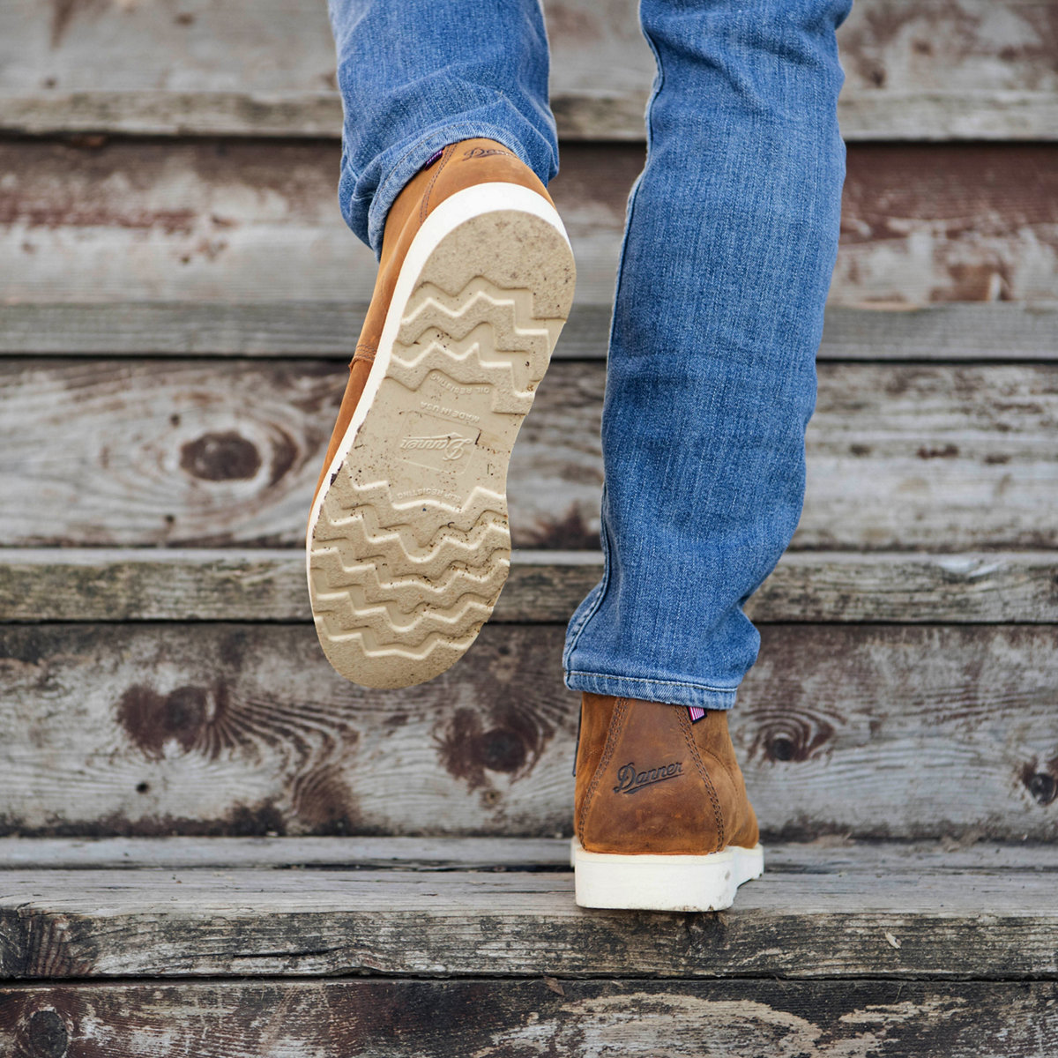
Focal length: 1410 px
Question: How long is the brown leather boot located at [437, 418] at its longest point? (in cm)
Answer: about 28.7 centimetres

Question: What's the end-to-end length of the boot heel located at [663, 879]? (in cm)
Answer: about 10.1 centimetres

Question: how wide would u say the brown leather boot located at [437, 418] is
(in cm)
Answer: about 9.0 centimetres

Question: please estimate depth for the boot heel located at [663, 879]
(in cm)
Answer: about 75.5 centimetres

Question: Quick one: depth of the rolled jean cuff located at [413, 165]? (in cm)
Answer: about 74.2 centimetres

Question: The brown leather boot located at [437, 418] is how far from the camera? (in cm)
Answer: about 72.7 centimetres

